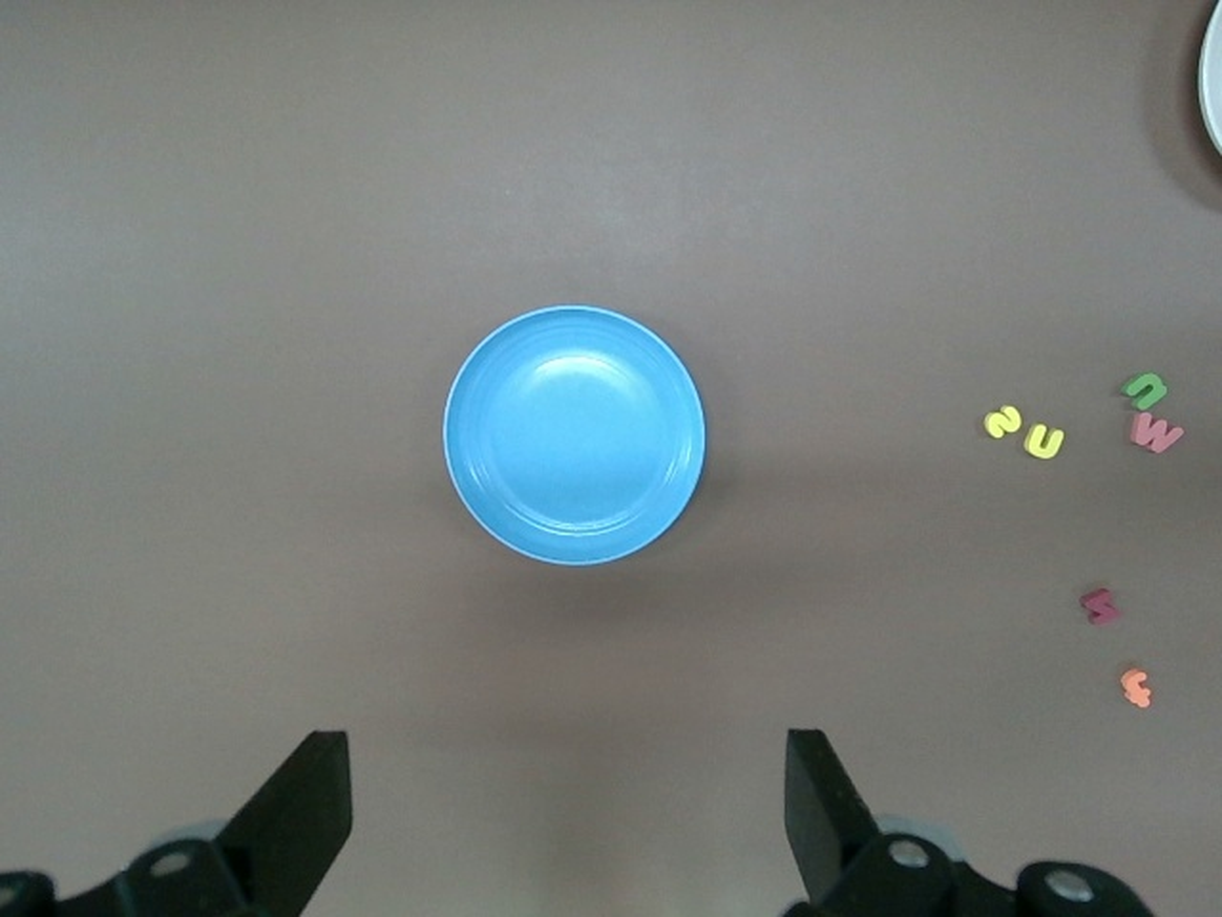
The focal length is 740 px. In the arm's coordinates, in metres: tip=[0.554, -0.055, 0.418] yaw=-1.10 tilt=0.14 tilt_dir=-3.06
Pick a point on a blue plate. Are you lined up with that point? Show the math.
Blue plate: at (575, 419)
Spot straight below the gripper: (632, 428)
Gap right in the picture ~ -0.043 m
Gap up in the picture ~ 0.007 m
Picture right, in the arm's axes = (cos(yaw), sin(yaw)) = (cos(-1.10), sin(-1.10)) = (0.454, -0.891)
Picture up, in the arm's axes = (-sin(yaw), cos(yaw)) = (0.891, 0.454)
Move = gap right * picture right + gap up * picture up = -0.043 * (0.454, -0.891) + 0.007 * (0.891, 0.454) = (-0.013, 0.041) m
Target = tip + move = (0.554, -0.055) + (-0.013, 0.041) = (0.541, -0.014) m
Distance to move = sqrt((-0.013)**2 + 0.041**2) = 0.043 m
Lined up (within 0.02 m)? 0.043 >= 0.02, so no
